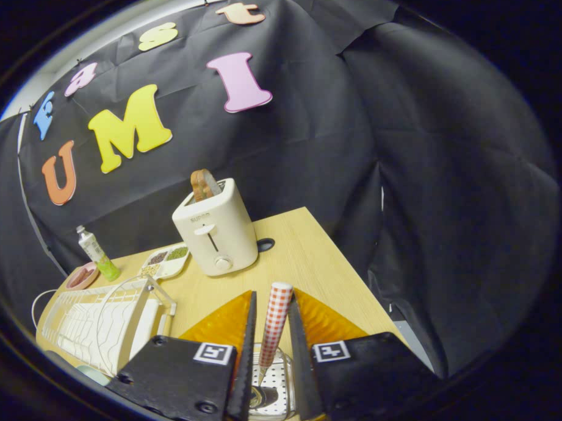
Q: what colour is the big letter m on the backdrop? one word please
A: yellow
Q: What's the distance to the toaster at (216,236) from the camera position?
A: 331 millimeters from the camera.
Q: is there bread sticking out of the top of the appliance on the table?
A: yes, there is
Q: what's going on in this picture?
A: a gripper holds a checkered stick-like object over a wooden table with a toaster, a rack, a bottle and a tray, in front of a dark cloth with colourful letters.
